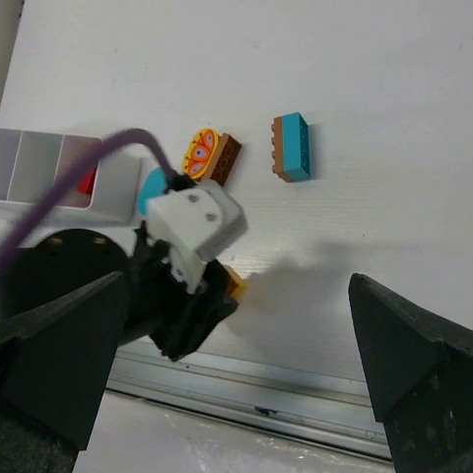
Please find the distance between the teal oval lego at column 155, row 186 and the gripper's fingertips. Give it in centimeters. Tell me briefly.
That's about 34.8 centimeters.
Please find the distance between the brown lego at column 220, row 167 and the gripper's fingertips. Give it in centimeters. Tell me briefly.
That's about 31.3 centimeters.
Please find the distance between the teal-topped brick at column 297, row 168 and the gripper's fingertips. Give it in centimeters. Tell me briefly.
That's about 26.1 centimeters.
